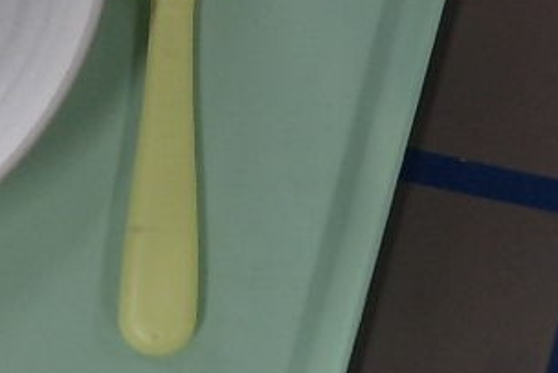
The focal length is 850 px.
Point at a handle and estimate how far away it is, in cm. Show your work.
Pixel: (158, 294)
Edges: (134, 174), (195, 174)
Span in the image = 195 - 134 = 61 px
Physical span: about 1.7 cm
Distance = focal length * physical span / span in the image = 850 * 1.7 / 61 = 23.7 cm
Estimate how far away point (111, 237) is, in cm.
24.3
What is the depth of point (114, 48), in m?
0.24
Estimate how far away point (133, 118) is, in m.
0.24
